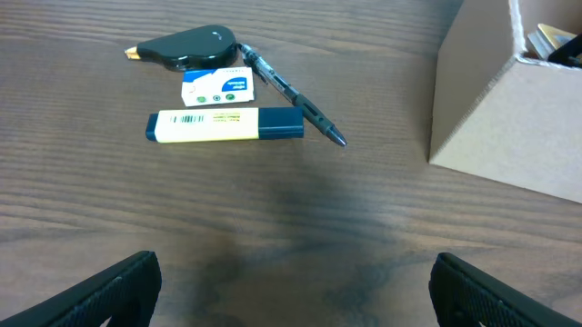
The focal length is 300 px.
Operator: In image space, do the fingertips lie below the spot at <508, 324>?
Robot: No
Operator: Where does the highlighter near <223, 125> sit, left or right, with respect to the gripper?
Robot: Left
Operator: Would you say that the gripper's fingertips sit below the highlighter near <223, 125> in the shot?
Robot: Yes
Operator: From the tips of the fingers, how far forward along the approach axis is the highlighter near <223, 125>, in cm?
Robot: Roughly 13.5 centimeters
